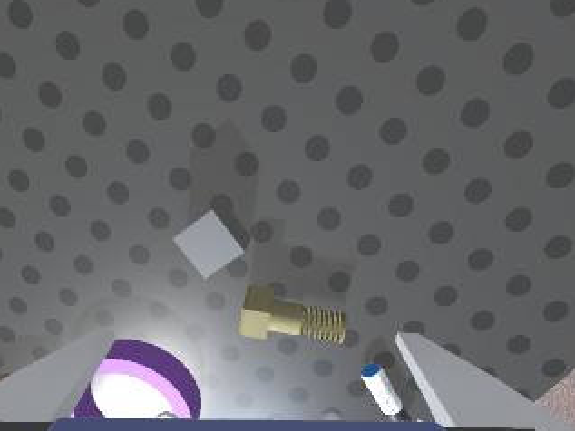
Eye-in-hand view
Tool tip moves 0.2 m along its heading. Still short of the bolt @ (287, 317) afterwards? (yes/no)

no

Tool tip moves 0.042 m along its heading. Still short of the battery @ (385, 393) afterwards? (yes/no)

yes

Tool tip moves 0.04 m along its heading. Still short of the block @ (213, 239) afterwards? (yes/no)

yes

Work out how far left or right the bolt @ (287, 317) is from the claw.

Estimate: 1.7 cm right.

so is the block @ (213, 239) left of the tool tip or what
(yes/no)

yes

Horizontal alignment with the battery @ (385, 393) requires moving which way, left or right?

Right!

